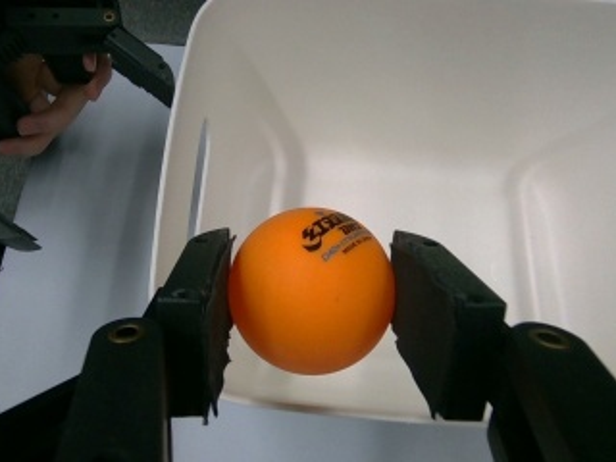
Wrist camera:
- width (the orange ball): 32mm
- the orange ball depth (from camera): 73mm
